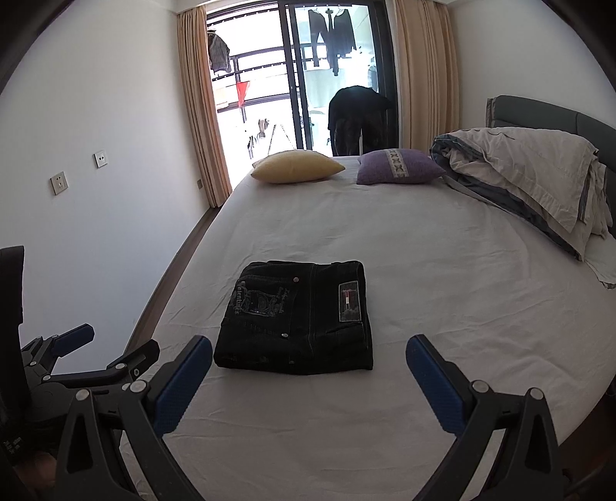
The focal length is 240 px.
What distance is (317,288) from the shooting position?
41.7 centimetres

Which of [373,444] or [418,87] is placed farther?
[418,87]

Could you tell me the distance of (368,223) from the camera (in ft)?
2.212

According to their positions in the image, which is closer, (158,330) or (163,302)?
(158,330)

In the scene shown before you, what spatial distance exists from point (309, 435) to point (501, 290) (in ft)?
1.613

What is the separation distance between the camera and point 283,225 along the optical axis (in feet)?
2.276

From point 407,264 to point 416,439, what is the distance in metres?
0.375

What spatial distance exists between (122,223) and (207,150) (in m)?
1.412

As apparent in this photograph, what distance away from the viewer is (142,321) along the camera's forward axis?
116.6cm

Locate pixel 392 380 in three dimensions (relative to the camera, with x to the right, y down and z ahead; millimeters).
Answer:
(122, 164, 296)

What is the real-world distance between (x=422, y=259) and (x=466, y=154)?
794mm

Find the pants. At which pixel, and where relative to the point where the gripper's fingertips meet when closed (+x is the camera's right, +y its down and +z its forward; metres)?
(298, 320), offset (-0.015, 0.051, 0.241)

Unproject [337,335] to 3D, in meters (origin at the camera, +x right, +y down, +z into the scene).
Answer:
(0.044, 0.103, 0.334)

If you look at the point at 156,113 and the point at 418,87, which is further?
the point at 418,87

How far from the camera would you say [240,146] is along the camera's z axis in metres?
2.720

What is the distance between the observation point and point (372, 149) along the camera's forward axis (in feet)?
7.205

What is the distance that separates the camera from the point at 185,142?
1809 mm

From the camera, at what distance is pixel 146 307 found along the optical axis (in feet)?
4.092
